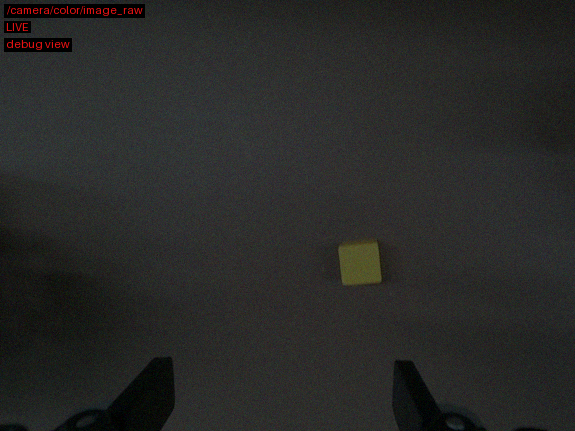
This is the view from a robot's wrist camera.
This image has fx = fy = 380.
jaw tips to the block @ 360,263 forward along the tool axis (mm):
306
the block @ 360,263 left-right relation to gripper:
right
